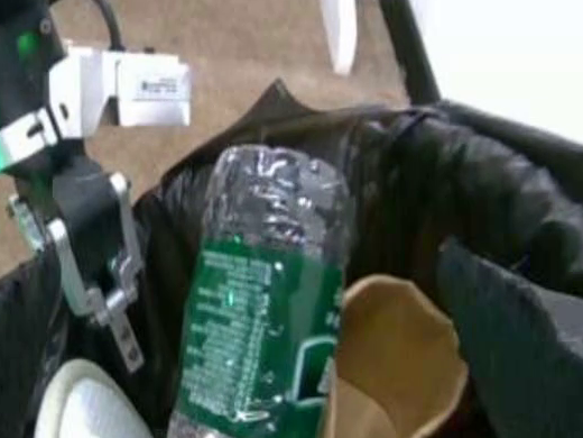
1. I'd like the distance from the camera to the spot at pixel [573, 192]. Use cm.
18.1 cm
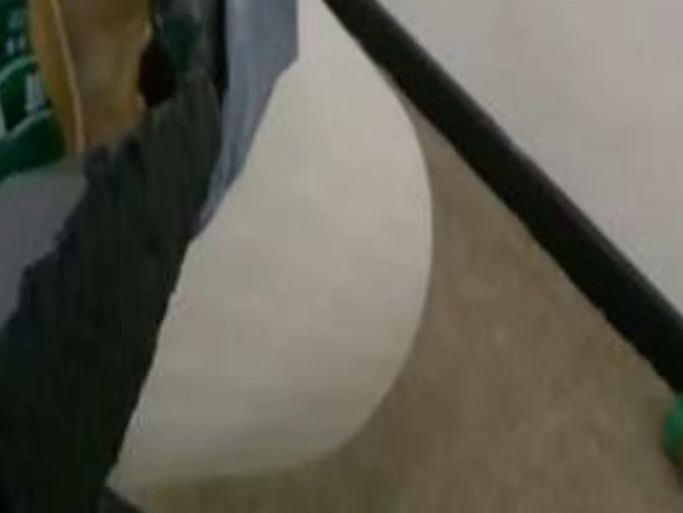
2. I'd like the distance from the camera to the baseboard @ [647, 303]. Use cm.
73.3 cm
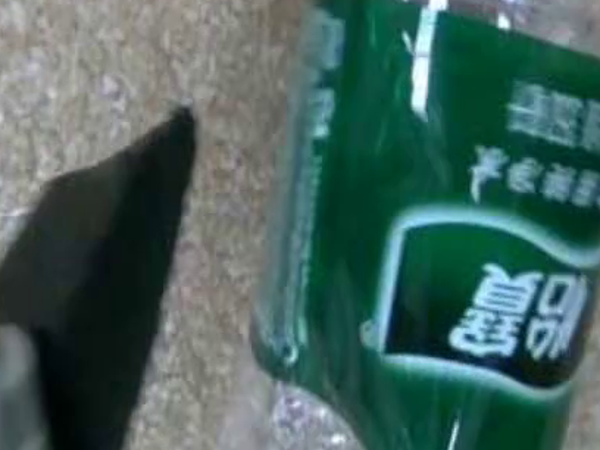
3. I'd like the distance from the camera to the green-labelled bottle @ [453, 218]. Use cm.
10.5 cm
